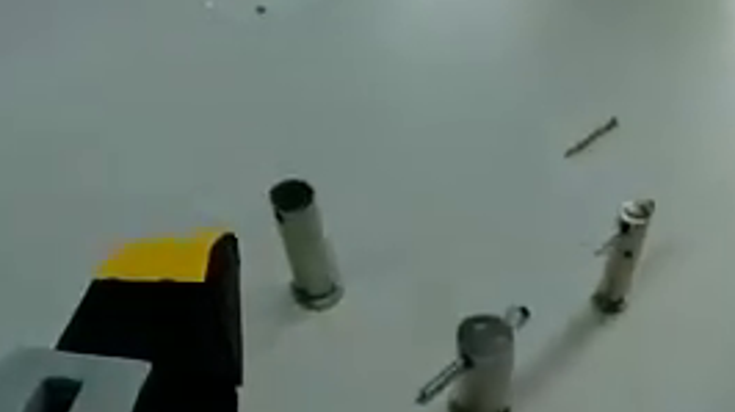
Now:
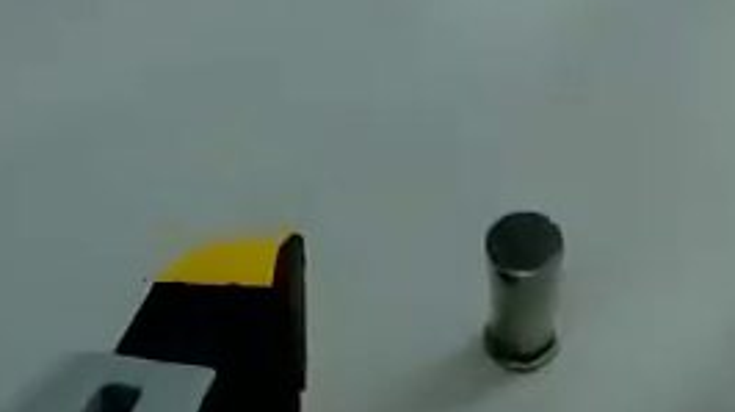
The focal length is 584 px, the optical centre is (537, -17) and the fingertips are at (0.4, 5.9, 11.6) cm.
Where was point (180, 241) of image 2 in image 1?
[116, 247]
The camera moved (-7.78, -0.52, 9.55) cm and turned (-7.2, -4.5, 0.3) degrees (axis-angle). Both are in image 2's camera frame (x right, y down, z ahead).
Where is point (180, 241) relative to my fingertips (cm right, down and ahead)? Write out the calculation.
Match in image 1: (116, 247)
Lens distortion: too large to triangulate
Estimated depth ≈ 18.4 cm
Right of the camera ≈ -14.2 cm
Down from the camera ≈ 10.3 cm
Offset = (right, down, depth) - fingertips = (-14.2, 10.3, 18.4) - (0.4, 5.9, 11.6) = (-14.6, 4.4, 6.8) cm
Between the fingers? no
